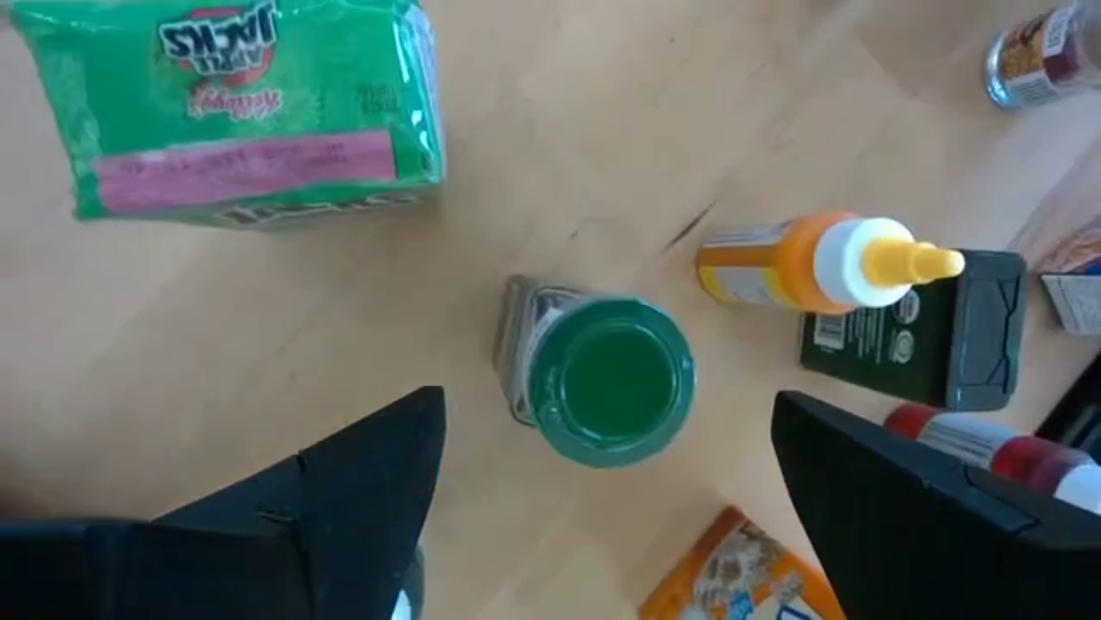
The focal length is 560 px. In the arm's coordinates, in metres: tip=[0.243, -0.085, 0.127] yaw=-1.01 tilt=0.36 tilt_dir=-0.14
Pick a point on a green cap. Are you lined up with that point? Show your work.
Green cap: pixel (613, 367)
Going straight down, the gripper lands at: (574, 388)
Error right in the image ≈ 0.010 m
Error up in the image ≈ 0.004 m
Image right, in the arm's axes = (cos(yaw), sin(yaw)) = (cos(-1.01), sin(-1.01)) = (0.532, -0.847)
Image up, in the arm's axes = (-sin(yaw), cos(yaw)) = (0.847, 0.532)
Move = error right · image right + error up · image up = 0.010 · (0.532, -0.847) + 0.004 · (0.847, 0.532) = (0.009, -0.006) m
Target = tip + move = (0.243, -0.085) + (0.009, -0.006) = (0.252, -0.091) m
Length of the move = √(0.009² + (-0.006)²) = 0.011 m
Lined up (within 0.02 m)? 0.011 < 0.02, so yes
